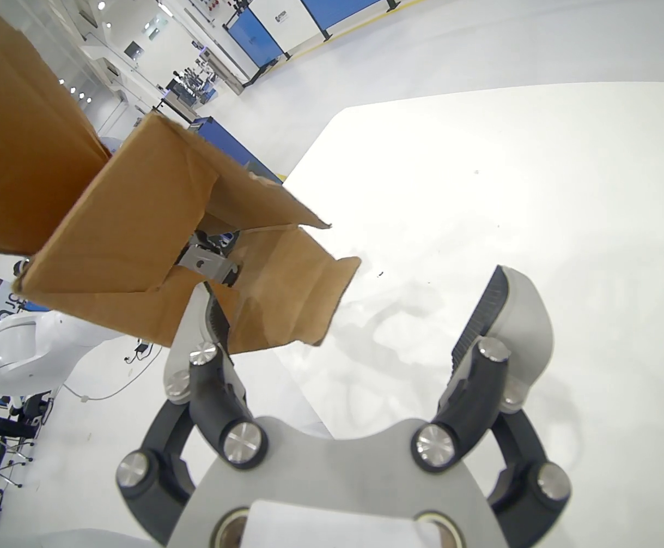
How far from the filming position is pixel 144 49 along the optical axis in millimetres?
4399

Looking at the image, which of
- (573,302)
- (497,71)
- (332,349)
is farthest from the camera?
(497,71)

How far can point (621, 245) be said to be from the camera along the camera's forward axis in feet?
0.80

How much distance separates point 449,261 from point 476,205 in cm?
9.2

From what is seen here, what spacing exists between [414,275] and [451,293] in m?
0.06

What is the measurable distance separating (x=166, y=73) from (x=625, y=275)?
6748mm

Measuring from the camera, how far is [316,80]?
3.10m

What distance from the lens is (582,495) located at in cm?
18.5

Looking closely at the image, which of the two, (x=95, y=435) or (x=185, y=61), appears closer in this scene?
(x=95, y=435)

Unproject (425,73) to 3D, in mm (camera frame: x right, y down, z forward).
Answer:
(699, -1468, 1865)

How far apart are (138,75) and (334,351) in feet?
21.54

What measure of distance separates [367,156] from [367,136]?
78 millimetres

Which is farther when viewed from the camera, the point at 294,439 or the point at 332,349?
the point at 332,349

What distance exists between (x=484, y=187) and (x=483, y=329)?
359mm

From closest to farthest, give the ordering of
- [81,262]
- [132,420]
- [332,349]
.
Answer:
1. [81,262]
2. [332,349]
3. [132,420]

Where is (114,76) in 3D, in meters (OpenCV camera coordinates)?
(-4.077, -3.698, 4.532)

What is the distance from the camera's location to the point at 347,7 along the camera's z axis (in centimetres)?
326.0

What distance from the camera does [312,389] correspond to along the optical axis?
1.225 ft

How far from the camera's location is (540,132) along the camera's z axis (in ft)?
1.17

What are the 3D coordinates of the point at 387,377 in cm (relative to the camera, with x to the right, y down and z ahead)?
(6.9, 12.7, 32.0)

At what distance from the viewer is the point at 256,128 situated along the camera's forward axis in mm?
3503

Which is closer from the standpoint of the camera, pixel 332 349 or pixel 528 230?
pixel 528 230

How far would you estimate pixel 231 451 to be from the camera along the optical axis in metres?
0.06
